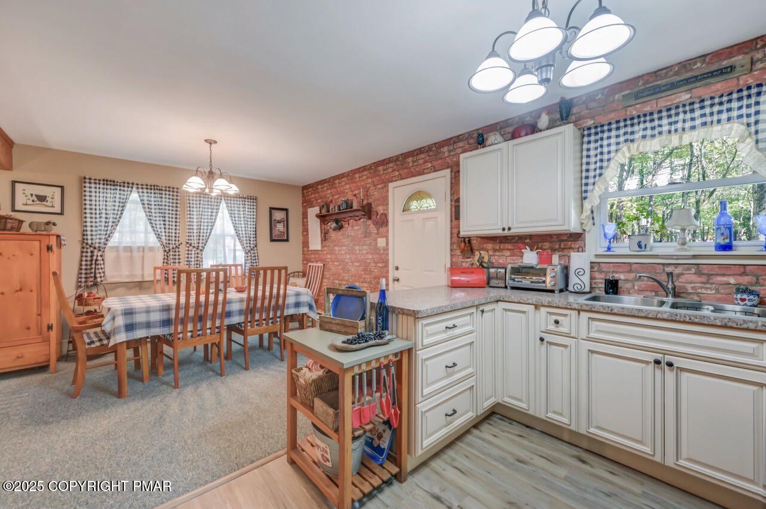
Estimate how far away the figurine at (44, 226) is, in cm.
311.0
